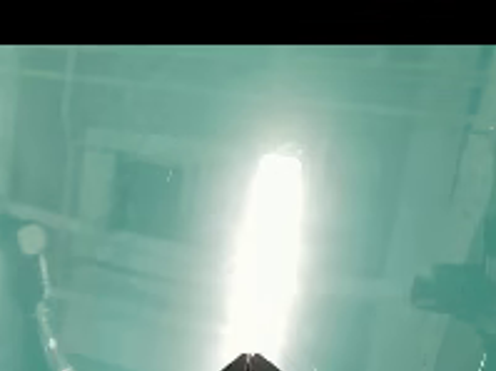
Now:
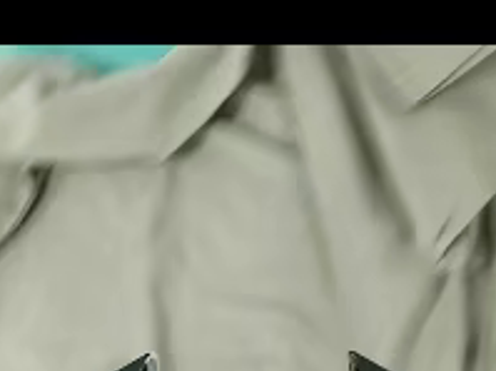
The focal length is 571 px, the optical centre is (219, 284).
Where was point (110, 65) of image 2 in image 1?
out of view
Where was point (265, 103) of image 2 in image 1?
out of view
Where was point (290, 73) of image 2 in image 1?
out of view
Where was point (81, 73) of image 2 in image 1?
out of view
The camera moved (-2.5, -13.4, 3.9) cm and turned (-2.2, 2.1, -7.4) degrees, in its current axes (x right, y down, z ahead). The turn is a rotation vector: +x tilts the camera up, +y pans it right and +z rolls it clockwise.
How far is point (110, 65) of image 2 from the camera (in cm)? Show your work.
Same point in image 1: out of view, so can't triangulate
Depth by eye ≈ 44.1 cm
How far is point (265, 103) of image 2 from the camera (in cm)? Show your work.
Same point in image 1: out of view, so can't triangulate
Depth by eye ≈ 40.0 cm
